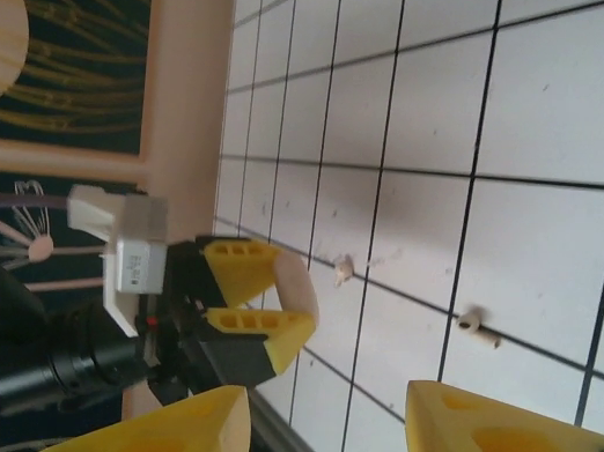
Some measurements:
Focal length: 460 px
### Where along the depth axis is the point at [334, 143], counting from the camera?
Around 46.6 cm.

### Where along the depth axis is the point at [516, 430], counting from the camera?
Around 6.7 cm.

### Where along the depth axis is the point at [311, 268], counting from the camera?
Around 49.3 cm.

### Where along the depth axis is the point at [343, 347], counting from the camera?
Around 43.9 cm.

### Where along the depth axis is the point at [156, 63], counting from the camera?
Around 75.5 cm.

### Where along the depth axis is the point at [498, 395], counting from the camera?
Around 29.0 cm.

